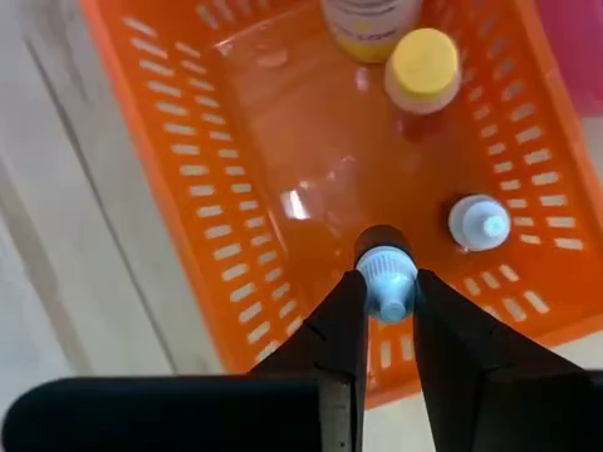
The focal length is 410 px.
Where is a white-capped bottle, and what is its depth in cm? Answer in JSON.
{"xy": [479, 225], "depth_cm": 12.3}
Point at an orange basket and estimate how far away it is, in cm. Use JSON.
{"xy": [160, 163], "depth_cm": 11.6}
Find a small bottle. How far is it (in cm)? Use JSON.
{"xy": [386, 279], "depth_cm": 10.1}
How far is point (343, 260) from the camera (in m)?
0.17
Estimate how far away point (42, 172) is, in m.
0.18
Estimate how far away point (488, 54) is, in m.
0.13
